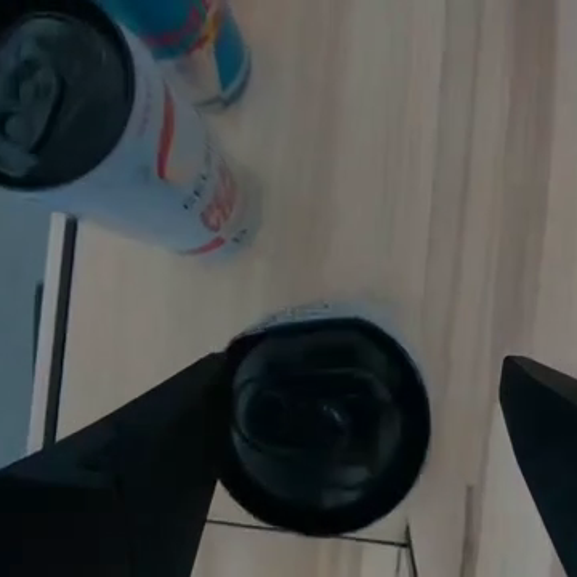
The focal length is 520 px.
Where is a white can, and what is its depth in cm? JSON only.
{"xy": [64, 121], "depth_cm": 13.2}
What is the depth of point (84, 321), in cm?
28.8
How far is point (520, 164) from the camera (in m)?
0.319
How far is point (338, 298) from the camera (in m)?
0.280
